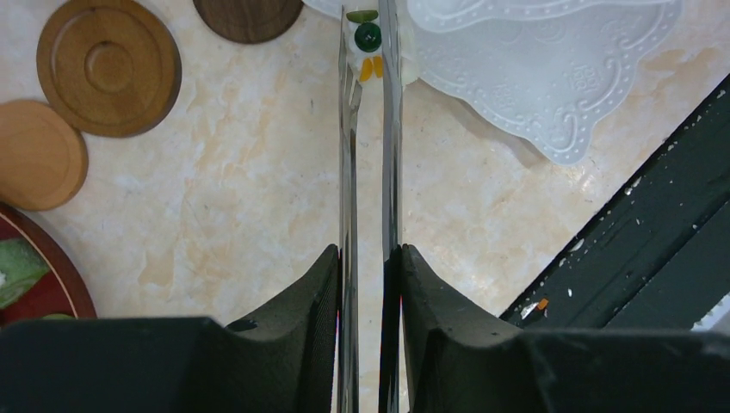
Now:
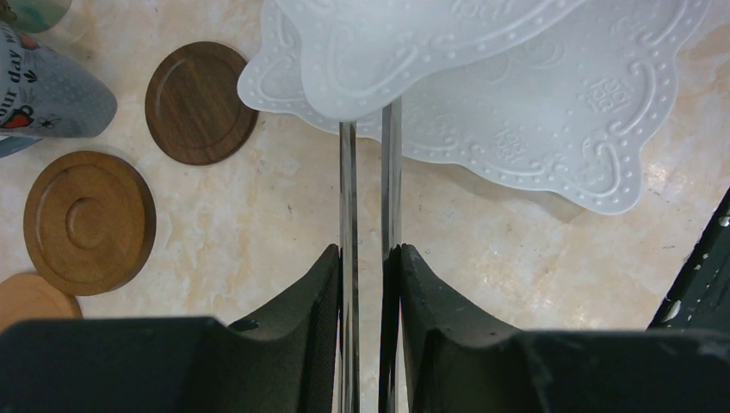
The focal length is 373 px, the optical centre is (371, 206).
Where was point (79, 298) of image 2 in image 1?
[87, 137]
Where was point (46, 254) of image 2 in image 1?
[60, 87]
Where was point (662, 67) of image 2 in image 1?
[627, 67]
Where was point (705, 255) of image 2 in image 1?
[609, 212]
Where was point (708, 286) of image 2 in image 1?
[603, 233]
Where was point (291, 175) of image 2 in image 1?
[320, 74]
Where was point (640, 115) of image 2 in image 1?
[601, 99]
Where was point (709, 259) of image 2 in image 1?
[610, 215]
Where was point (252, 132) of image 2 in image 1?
[292, 26]
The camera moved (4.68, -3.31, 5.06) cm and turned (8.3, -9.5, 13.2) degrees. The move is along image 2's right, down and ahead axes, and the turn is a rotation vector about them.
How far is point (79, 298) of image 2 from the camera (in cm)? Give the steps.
Match in image 1: (87, 137)
Lens distortion: small
Corrected for the turn = (87, 137) rotated by (-8.3, 9.5, -13.2) degrees = (174, 248)
Parallax in x = 174 - 79 = 95 px
Pixels from centre = 174 - 371 = -197 px
Depth = (focal length × move right - pixels from centre × move ahead) / parallax = (373 × 4.68 - (-197) × 5.06) / 95 = (1745.64 - (-996.82)) / 95 = 2742.46 / 95 = 28.9 cm
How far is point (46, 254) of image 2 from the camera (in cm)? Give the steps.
Match in image 1: (60, 87)
Lens distortion: small
Corrected for the turn = (60, 87) rotated by (-8.3, 9.5, -13.2) degrees = (147, 211)
Parallax in x = 147 - 46 = 101 px
Pixels from centre = 147 - 371 = -224 px
Depth = (focal length × move right - pixels from centre × move ahead) / parallax = (373 × 4.68 - (-224) × 5.06) / 101 = (1745.64 - (-1133.44)) / 101 = 2879.08 / 101 = 28.5 cm
